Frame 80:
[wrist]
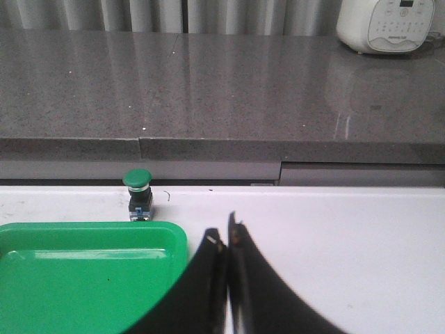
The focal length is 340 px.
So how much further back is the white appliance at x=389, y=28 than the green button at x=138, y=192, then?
Something like 35.6 cm.
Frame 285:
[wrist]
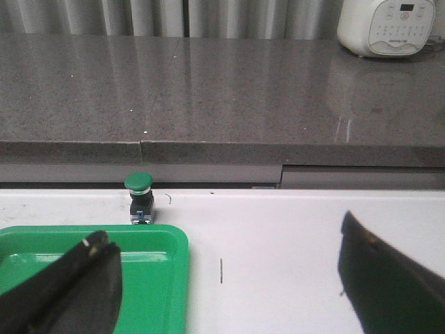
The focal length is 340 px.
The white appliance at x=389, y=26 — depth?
82.4 cm from the camera.
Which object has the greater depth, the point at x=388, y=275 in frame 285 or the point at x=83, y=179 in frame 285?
That's the point at x=83, y=179 in frame 285.
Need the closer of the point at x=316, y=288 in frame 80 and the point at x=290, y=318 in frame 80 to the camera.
The point at x=290, y=318 in frame 80 is closer.
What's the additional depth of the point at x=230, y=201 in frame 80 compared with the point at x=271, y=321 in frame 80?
Estimated 48.1 cm.
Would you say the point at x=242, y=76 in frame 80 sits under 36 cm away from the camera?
No
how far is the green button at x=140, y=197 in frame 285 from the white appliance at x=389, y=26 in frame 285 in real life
approx 72.3 cm
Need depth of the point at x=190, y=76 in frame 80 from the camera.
I'd say 74.4 cm.
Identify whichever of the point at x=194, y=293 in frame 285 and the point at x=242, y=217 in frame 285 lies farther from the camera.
Looks like the point at x=242, y=217 in frame 285.
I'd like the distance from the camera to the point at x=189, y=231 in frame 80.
Somewhere near 49.0 cm.
